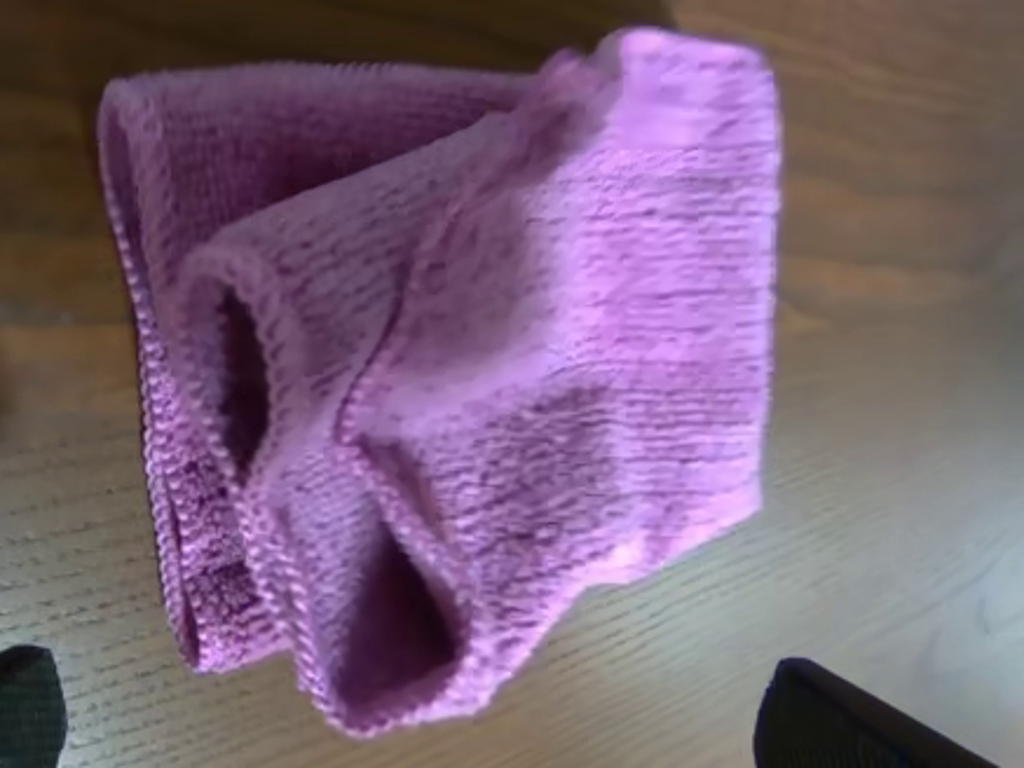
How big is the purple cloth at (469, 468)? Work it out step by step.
True span ≈ 11.0 cm
Edge pixels: (434, 72), (490, 697)
Span in the image = √((490 − 434)² + (697 − 72)²) = 628 px
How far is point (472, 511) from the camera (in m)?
0.133
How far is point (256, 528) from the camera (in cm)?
11.5
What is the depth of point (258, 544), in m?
0.116
